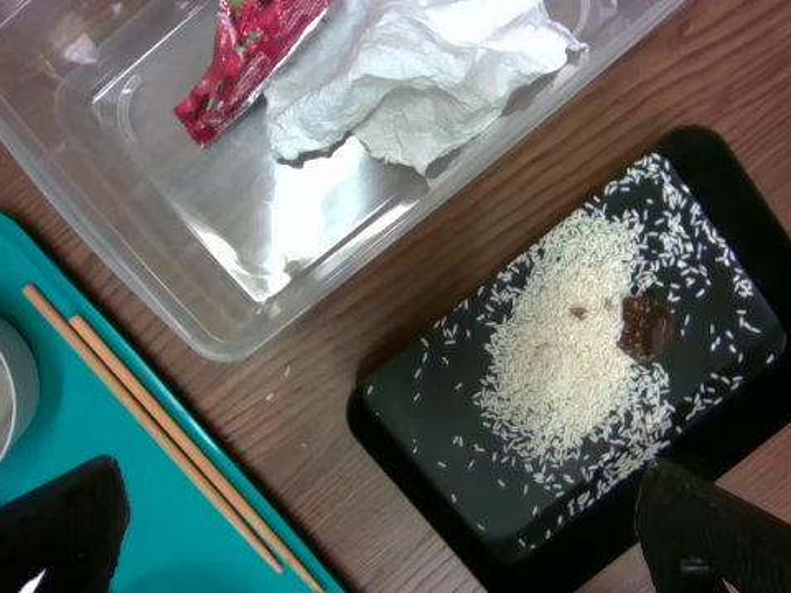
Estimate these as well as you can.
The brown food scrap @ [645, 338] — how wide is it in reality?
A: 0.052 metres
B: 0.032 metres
B
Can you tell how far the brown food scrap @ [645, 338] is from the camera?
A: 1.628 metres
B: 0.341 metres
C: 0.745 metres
B
